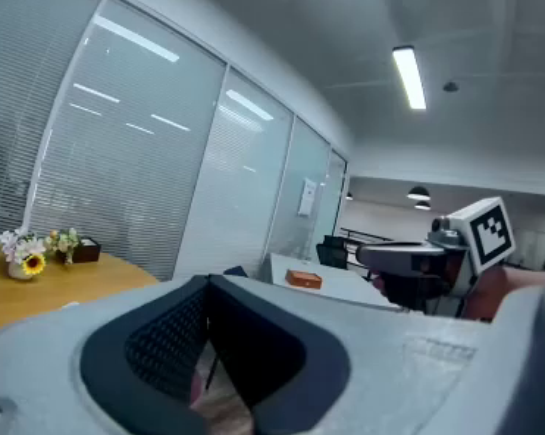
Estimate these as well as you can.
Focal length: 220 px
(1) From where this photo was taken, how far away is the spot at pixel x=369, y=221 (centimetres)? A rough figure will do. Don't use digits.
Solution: Five hundred ninety-eight centimetres
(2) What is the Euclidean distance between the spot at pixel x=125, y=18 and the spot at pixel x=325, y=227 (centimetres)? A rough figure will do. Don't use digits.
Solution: Four hundred one centimetres
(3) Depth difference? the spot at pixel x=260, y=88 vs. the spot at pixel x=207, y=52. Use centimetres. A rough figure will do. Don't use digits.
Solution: Sixty-two centimetres
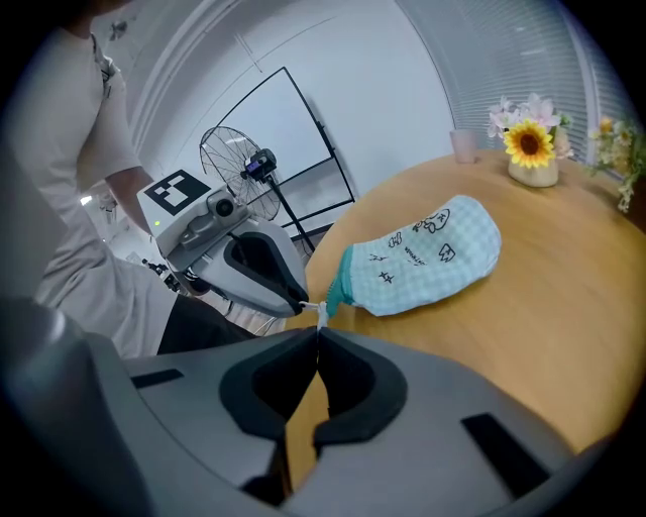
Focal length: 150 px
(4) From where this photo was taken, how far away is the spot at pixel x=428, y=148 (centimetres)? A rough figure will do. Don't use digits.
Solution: One hundred twelve centimetres
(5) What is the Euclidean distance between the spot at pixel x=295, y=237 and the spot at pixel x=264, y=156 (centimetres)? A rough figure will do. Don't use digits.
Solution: One hundred forty-six centimetres
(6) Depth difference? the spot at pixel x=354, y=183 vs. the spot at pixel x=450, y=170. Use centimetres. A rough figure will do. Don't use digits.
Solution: One hundred twenty-five centimetres
